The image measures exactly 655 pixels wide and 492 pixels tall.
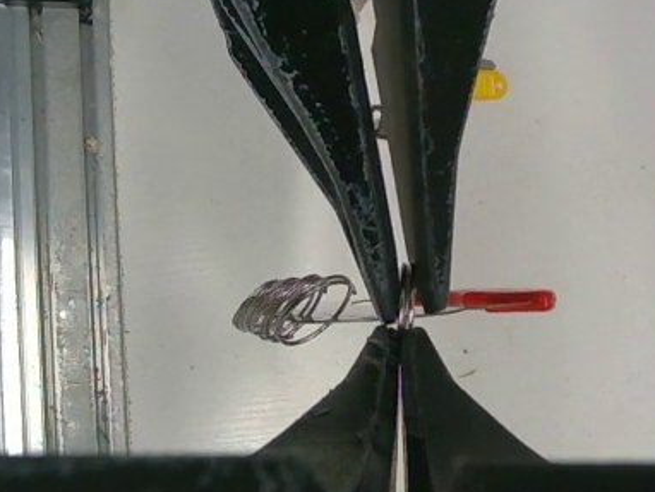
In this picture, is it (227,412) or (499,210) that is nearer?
(227,412)

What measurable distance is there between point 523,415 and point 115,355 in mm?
288

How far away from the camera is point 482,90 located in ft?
1.620

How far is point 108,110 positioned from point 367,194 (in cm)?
37.3

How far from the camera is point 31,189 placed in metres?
0.446

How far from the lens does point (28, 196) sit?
445 millimetres

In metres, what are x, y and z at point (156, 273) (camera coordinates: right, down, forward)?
(-0.110, 0.018, 0.452)

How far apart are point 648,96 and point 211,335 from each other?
39.1cm

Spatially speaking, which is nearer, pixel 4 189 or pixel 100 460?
pixel 100 460

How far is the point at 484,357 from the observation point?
48.1 centimetres

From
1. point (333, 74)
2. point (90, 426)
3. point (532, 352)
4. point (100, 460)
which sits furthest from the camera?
point (532, 352)

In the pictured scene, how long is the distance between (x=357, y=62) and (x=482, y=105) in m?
0.409

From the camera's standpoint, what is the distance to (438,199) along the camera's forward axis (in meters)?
0.129

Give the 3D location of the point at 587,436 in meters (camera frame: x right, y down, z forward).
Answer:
(0.199, 0.146, 0.488)

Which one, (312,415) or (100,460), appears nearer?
(100,460)

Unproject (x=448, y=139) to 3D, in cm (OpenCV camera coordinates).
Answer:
(2.2, -2.0, 12.2)

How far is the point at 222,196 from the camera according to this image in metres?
0.462

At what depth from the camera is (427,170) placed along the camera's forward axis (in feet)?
0.409

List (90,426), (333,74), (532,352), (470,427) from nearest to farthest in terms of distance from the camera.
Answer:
(470,427) → (333,74) → (90,426) → (532,352)

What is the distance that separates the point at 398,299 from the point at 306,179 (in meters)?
0.335

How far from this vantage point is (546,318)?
491 millimetres

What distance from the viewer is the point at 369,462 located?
0.075m

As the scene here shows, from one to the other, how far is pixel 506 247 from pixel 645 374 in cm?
15.4
